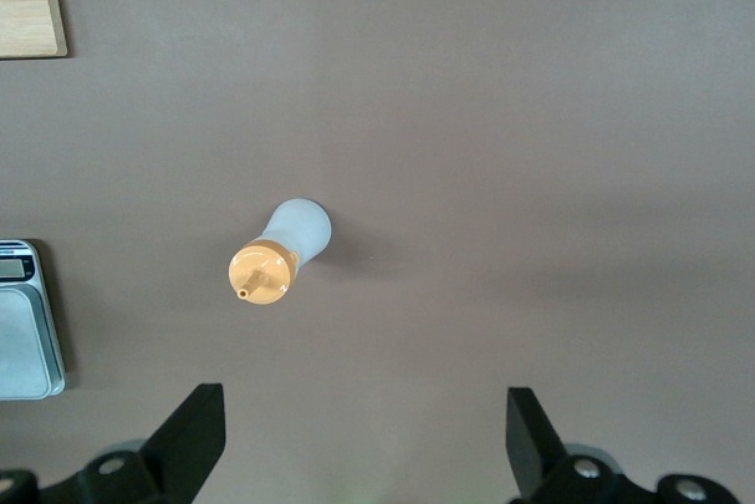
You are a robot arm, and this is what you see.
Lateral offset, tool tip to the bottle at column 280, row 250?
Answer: left 3.5 inches
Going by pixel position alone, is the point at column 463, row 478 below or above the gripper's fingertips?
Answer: below
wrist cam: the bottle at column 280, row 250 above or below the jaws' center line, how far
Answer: up 0.3 inches
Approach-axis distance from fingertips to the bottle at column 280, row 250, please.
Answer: 9.7 inches
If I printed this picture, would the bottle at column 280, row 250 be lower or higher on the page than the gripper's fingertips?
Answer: higher
